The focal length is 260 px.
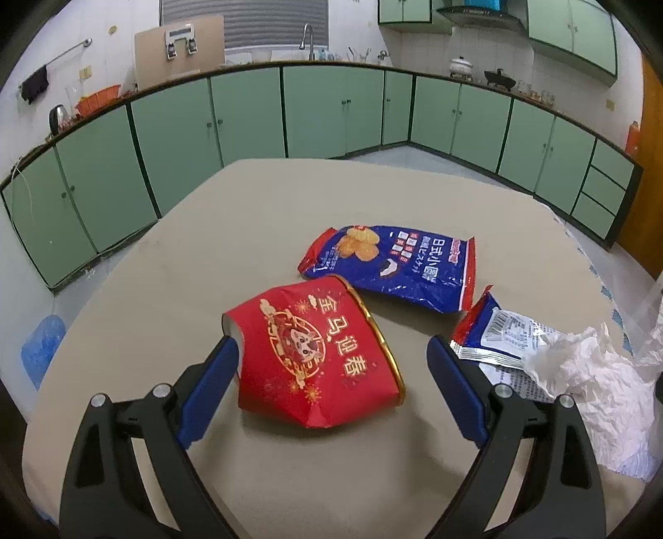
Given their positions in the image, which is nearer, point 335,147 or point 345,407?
point 345,407

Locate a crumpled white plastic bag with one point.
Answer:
(601,386)

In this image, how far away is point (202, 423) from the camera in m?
0.069

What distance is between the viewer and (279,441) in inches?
4.39

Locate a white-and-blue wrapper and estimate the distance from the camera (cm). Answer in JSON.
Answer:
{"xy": [497, 332], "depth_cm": 13.7}

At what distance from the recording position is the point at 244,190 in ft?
1.050

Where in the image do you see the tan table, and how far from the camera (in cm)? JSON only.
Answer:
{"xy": [257, 216], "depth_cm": 27.0}

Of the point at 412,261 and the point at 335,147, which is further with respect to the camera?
the point at 335,147

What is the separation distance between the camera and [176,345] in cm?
15.5

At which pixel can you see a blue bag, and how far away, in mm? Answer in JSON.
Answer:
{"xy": [394, 265], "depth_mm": 180}

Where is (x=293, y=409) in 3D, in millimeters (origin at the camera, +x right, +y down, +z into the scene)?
(-18, 61, 100)

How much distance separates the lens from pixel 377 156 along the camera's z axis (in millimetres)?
1981

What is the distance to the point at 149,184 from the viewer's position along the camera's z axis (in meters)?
1.040

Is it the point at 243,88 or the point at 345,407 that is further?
the point at 243,88

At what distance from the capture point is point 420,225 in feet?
0.826

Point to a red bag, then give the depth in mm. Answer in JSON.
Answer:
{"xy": [315, 353], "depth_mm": 114}

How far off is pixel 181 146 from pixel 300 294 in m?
1.402

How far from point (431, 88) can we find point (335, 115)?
1.051 metres

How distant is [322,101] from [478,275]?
5.581ft

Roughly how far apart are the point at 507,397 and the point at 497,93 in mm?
2282

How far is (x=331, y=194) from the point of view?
303 millimetres

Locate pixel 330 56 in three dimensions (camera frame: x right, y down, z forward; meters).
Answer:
(-0.048, -1.968, 1.709)
